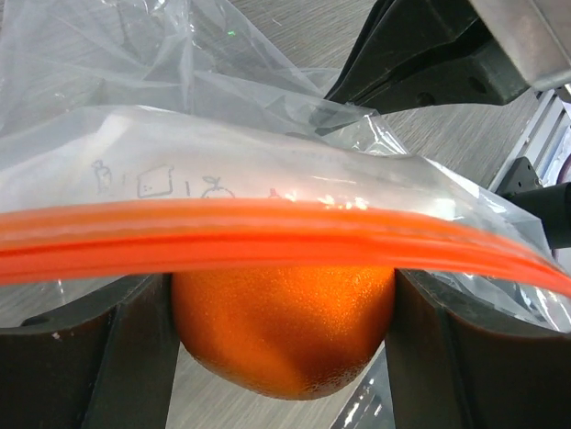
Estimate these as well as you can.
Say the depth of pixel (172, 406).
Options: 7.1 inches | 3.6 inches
7.1 inches
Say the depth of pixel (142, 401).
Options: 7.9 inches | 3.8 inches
3.8 inches
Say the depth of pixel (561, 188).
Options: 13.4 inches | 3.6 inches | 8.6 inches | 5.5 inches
13.4 inches
